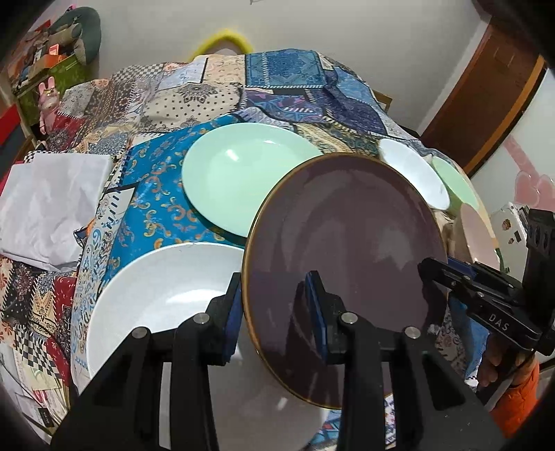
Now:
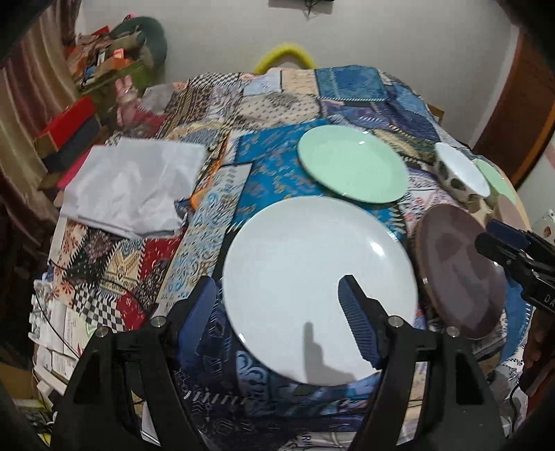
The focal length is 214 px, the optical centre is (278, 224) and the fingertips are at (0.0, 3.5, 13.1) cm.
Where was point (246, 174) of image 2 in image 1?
[126, 204]
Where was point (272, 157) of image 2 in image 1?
[148, 180]
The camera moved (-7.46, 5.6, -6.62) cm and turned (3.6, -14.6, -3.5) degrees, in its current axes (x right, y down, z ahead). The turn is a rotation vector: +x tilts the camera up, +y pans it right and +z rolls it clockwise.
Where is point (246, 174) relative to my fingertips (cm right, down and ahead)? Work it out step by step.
In image 1: (126, 204)
Lens distortion: too large to triangulate
Depth ≈ 32.1 cm
Right of the camera ≈ -5.0 cm
Down from the camera ≈ -7.7 cm
From the fingertips = (right, down, depth) - fingertips = (-5.0, -7.7, 32.1) - (0.0, 3.5, 13.1) = (-5.0, -11.2, 19.0) cm
Is that point where the fingertips would close? no
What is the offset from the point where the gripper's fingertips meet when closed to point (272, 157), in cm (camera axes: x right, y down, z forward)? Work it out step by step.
In image 1: (148, 180)
Lens distortion: too large to triangulate
Depth ≈ 29.3 cm
Right of the camera ≈ -0.9 cm
Down from the camera ≈ -9.5 cm
From the fingertips = (right, down, depth) - fingertips = (-0.9, -9.5, 29.3) - (0.0, 3.5, 13.1) = (-0.9, -13.0, 16.2) cm
Is that point where the fingertips would close? no
